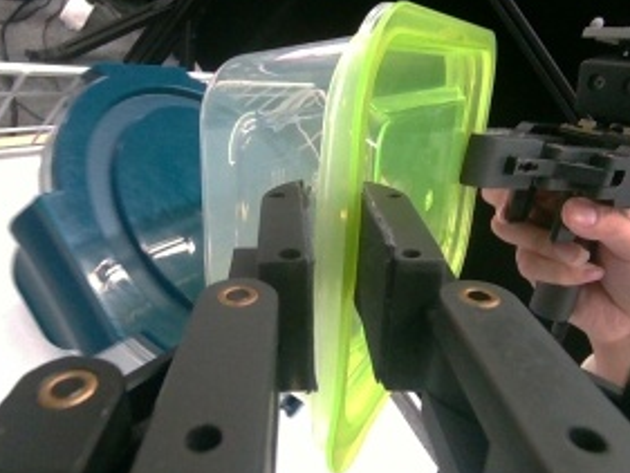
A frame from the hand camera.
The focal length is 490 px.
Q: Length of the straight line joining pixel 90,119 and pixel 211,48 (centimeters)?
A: Straight line: 141.4 centimeters.
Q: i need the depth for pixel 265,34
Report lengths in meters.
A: Somewhere near 1.375 meters.
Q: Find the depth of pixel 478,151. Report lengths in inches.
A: Somewhere near 9.4 inches.
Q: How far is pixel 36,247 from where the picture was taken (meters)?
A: Pixel 36,247 sits about 0.149 meters away.
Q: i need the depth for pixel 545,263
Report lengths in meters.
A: Roughly 0.298 meters.
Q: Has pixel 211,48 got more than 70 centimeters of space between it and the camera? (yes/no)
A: yes
